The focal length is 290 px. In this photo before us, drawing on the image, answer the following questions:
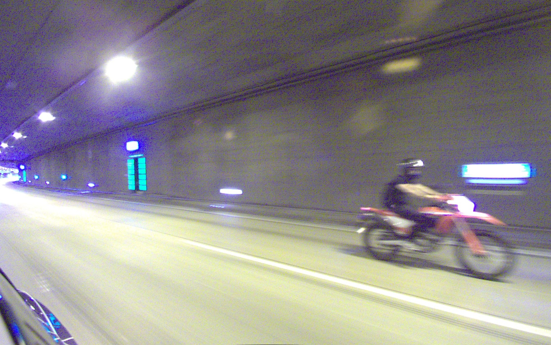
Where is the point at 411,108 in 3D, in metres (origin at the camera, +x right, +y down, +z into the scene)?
(3.99, -1.74, 8.13)

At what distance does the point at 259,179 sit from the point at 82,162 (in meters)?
24.3

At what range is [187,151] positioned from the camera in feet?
51.3

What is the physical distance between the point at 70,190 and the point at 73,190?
787 mm

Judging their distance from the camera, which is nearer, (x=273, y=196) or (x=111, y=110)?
(x=273, y=196)

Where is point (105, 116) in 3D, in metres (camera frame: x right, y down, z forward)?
(-10.60, -3.40, 18.34)

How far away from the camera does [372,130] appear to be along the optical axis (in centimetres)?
891

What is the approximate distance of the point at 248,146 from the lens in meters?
12.5

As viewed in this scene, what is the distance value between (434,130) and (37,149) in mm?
48902

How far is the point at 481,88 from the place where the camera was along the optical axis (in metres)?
7.09

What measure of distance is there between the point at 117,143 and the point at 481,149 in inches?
896

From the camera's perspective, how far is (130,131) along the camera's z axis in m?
20.4

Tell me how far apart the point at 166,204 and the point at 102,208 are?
9.53 ft

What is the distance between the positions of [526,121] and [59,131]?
29.3 m

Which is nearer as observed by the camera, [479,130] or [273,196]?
[479,130]

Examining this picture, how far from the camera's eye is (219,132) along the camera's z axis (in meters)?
13.7

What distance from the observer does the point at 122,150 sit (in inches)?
844

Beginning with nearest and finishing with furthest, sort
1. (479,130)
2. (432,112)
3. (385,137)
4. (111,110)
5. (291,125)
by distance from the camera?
(479,130) → (432,112) → (385,137) → (291,125) → (111,110)

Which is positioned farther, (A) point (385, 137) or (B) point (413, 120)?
(A) point (385, 137)

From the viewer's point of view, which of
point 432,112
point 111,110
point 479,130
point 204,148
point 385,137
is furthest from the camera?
point 111,110

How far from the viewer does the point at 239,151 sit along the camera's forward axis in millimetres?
12785

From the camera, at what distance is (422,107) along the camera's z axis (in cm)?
793

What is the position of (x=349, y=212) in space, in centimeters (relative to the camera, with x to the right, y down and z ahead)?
(144, 72, 525)
